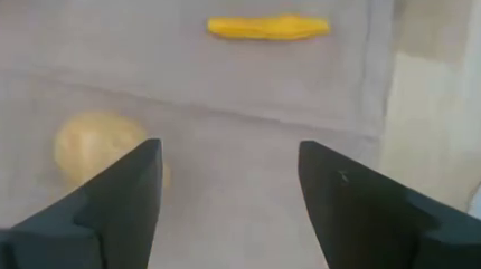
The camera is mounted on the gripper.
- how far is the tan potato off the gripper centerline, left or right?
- The lateral offset of the tan potato from the gripper fingertips is 2 in left.
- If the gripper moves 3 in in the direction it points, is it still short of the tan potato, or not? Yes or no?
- No.
